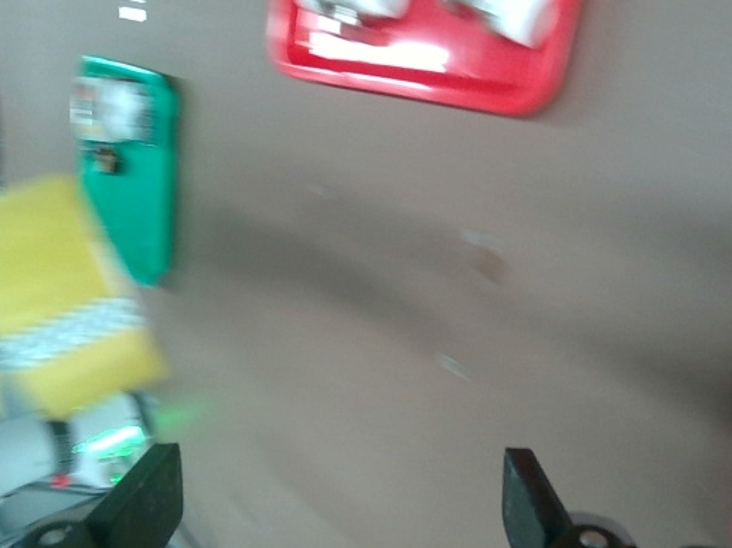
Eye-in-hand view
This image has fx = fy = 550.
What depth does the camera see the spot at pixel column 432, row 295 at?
545 millimetres from the camera.

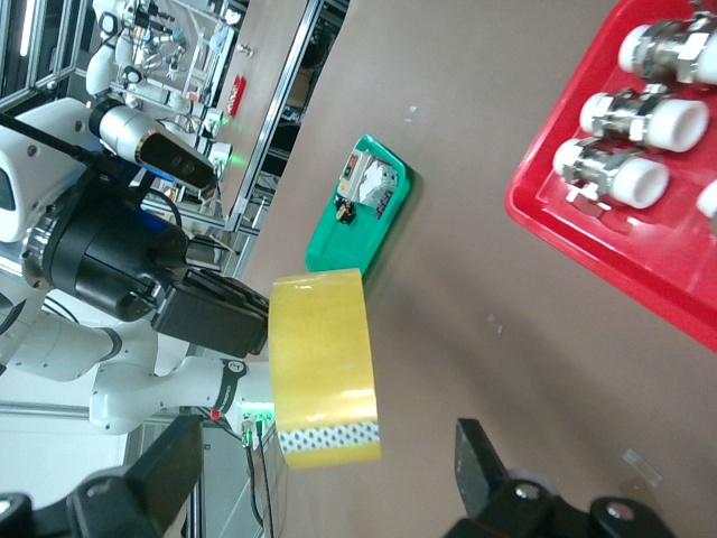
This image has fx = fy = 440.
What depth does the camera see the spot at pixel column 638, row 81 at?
435 millimetres from the camera.

